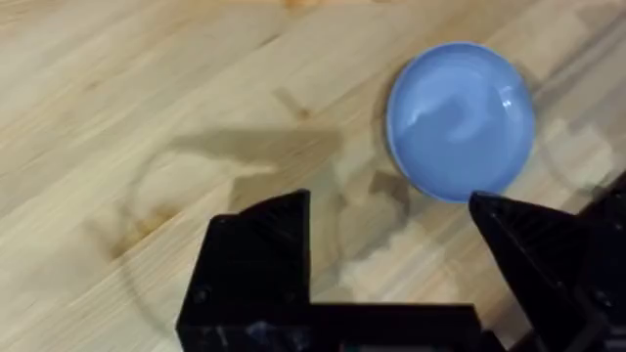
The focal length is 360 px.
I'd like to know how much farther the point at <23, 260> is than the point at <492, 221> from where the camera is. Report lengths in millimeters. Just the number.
161
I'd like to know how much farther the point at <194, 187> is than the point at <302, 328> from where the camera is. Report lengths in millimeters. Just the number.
248
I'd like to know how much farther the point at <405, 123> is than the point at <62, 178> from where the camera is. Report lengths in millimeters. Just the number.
62
